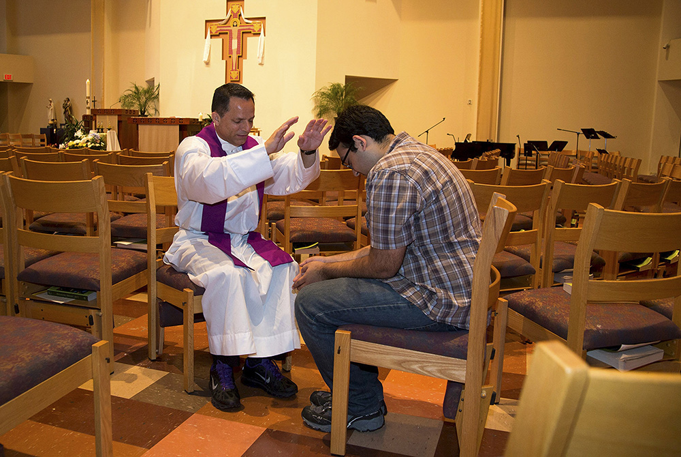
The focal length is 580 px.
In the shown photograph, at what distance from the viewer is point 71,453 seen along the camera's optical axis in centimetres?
193

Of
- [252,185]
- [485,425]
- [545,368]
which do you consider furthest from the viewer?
[252,185]

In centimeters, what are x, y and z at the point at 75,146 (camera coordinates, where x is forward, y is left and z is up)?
(676, 307, 95)

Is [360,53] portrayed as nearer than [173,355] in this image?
No

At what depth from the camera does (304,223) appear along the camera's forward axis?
377 cm

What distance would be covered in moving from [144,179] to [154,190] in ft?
0.52

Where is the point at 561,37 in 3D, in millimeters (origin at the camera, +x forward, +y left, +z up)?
(13578, -5155, 4440)

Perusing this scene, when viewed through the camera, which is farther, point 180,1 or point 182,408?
point 180,1

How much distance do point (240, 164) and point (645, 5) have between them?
13.7 meters

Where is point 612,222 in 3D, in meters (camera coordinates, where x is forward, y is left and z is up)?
(1.75, -0.82, 0.02)

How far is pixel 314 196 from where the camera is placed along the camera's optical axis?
388 cm

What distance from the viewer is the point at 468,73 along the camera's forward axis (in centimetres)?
1419

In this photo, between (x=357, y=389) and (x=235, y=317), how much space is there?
0.58 meters

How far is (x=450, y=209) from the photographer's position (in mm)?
1841

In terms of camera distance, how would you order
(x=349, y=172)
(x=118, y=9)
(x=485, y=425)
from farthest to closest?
1. (x=118, y=9)
2. (x=349, y=172)
3. (x=485, y=425)

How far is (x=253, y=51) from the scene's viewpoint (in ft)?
42.4

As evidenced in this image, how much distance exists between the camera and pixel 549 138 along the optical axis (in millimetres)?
13969

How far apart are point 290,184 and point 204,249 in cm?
54

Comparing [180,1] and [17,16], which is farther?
[17,16]

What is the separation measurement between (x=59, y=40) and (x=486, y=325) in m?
19.0

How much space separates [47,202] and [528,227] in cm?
291

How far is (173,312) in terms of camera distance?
271cm

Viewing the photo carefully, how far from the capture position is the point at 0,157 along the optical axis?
14.8 ft
